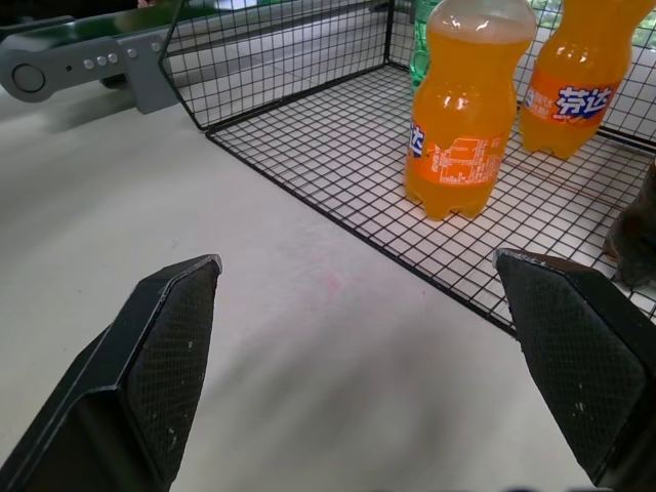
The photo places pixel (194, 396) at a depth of 8.2 centimeters.
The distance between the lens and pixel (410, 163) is 26.7 centimeters.
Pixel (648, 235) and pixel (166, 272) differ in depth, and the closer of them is pixel (166, 272).
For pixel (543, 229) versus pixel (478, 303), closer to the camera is pixel (478, 303).
